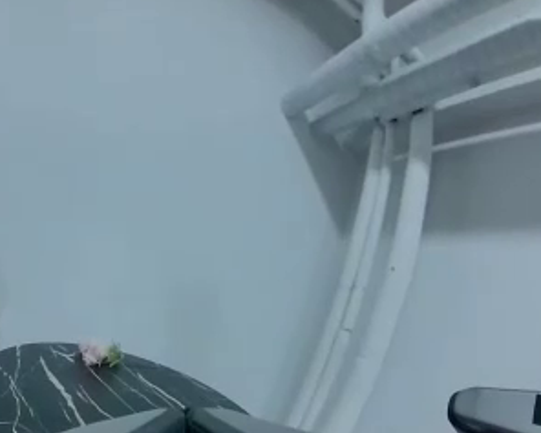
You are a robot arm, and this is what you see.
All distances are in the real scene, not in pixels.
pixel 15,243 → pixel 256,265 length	99.9 cm
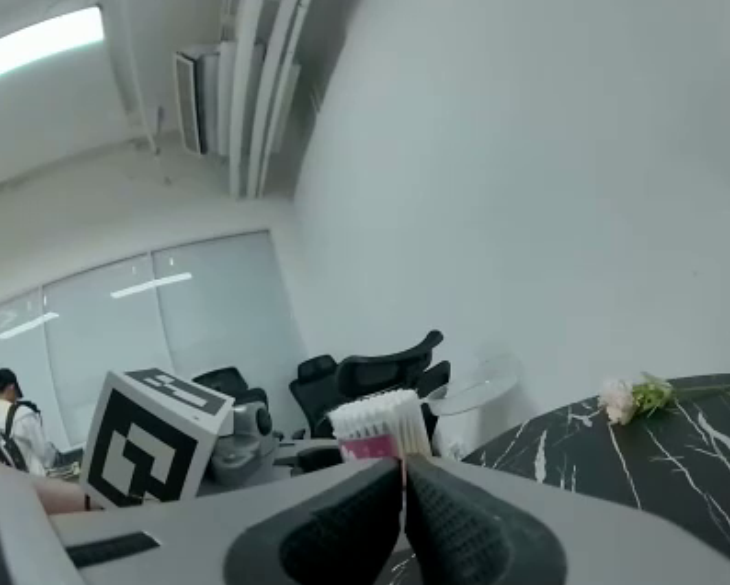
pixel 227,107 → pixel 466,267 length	201.5 cm
